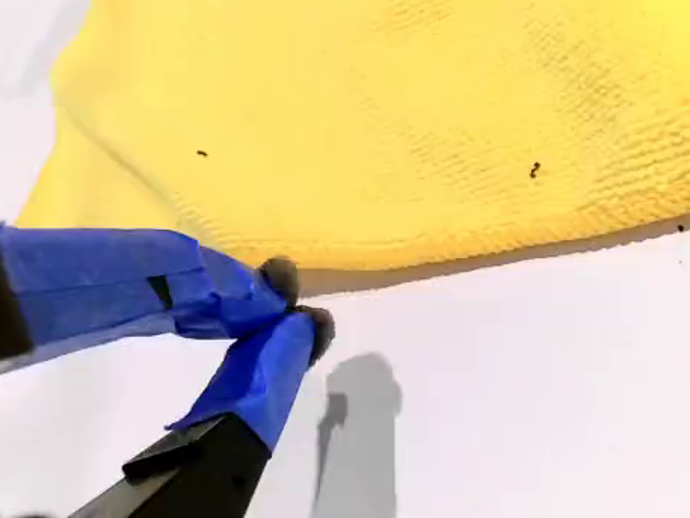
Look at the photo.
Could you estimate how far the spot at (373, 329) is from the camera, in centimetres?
16.4 centimetres
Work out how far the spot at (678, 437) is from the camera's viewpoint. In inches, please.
4.5 inches
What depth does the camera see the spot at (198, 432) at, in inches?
3.8 inches
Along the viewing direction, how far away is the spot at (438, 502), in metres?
0.139 metres
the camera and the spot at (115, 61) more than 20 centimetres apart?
yes
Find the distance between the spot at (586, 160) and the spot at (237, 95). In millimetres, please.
133 millimetres
